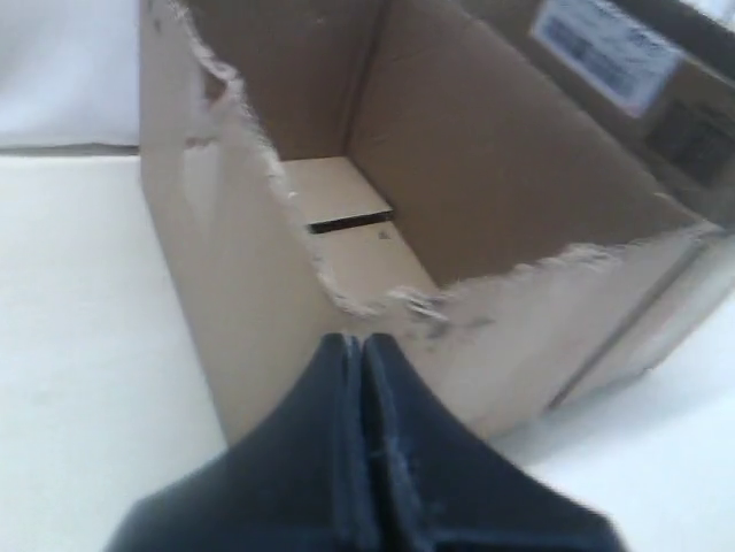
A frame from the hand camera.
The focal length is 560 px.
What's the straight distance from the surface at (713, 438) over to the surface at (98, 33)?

approx. 595 millimeters

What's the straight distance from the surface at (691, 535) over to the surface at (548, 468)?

approx. 103 millimeters

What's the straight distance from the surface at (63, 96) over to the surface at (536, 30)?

approx. 390 millimeters

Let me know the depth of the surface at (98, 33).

approx. 467 millimeters

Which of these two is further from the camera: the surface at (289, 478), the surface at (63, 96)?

the surface at (63, 96)

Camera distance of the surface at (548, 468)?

approx. 397 millimeters

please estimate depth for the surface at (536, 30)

approx. 399 millimeters

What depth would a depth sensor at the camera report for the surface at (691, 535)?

approx. 386 millimeters

